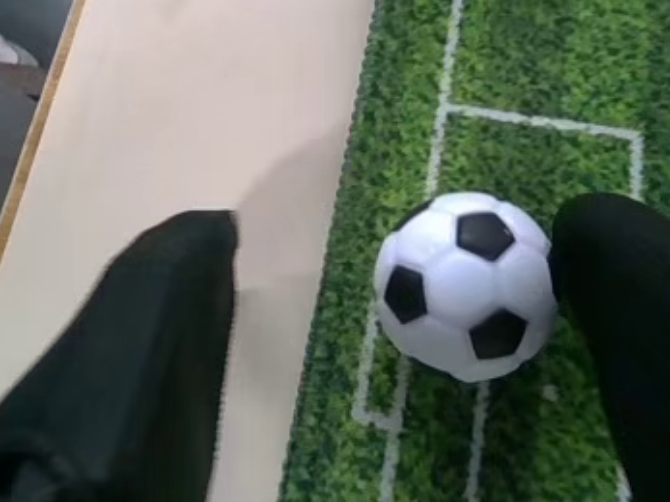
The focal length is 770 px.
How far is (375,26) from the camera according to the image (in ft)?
0.393

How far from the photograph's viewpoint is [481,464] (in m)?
0.099

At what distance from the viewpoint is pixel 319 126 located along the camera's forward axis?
0.383 feet

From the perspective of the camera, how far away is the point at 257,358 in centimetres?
10.8

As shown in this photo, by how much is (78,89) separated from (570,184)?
7.8cm

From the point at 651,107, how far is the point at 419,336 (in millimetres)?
51

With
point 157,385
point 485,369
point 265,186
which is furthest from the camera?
point 265,186

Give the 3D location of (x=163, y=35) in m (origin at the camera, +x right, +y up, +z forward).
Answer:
(-0.028, 0.036, 0.124)

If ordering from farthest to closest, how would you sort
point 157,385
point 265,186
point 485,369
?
point 265,186 → point 485,369 → point 157,385

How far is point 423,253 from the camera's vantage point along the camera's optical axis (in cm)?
9.5

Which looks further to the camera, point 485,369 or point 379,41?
point 379,41

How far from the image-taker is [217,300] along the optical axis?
96 mm

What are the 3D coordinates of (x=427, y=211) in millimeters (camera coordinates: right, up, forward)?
(12, 5, 101)

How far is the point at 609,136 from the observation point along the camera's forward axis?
110mm

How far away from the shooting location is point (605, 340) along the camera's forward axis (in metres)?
0.094

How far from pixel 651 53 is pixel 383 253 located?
0.176 feet

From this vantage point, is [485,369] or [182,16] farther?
[182,16]

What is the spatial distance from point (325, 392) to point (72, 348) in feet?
0.133

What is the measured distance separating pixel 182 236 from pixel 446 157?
0.041m

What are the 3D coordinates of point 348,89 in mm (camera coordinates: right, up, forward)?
(2, 25, 118)

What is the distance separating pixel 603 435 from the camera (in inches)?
3.83

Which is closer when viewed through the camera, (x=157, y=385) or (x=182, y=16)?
(x=157, y=385)
